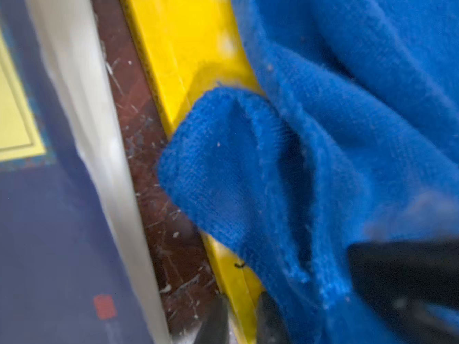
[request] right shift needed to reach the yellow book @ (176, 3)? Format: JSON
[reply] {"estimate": false}
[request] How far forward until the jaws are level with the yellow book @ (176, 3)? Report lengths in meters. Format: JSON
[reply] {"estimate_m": 0.030}
